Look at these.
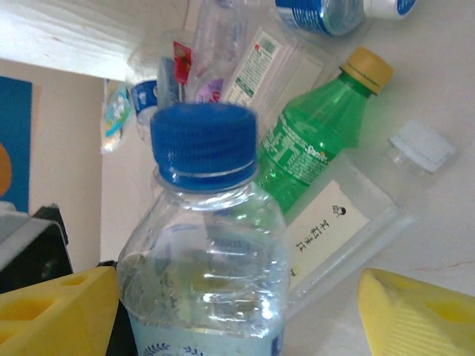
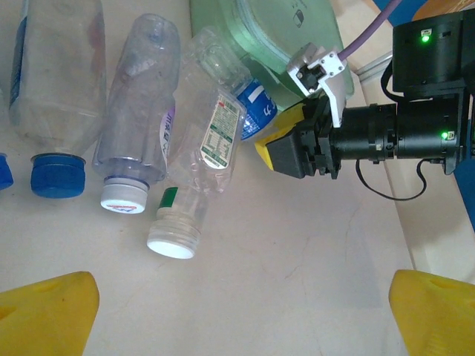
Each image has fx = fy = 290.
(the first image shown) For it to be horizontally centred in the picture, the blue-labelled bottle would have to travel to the left.
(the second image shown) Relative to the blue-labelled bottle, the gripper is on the right.
